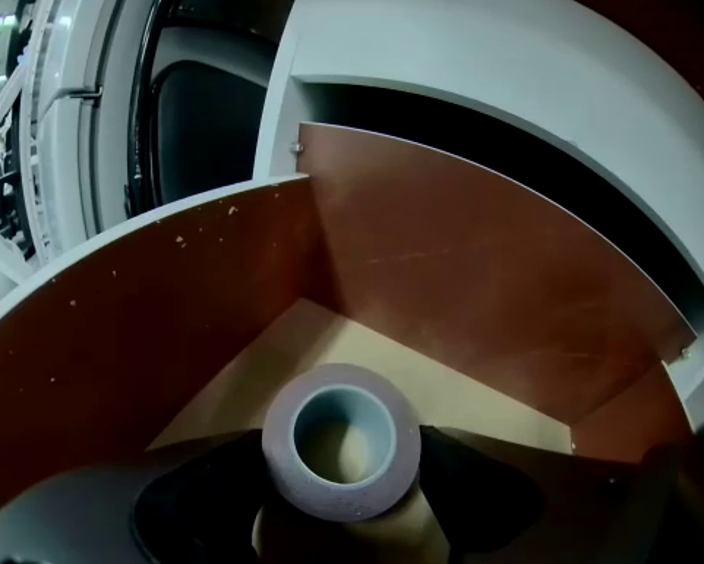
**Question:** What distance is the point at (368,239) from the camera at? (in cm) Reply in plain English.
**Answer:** From where the picture was taken, the point at (368,239) is about 14.1 cm away.

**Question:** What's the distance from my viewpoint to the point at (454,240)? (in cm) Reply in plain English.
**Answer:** The point at (454,240) appears at a camera distance of 11.9 cm.

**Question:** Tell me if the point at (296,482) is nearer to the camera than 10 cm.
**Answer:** Yes

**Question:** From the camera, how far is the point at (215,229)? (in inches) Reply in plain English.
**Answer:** The point at (215,229) has a depth from the camera of 3.5 in.

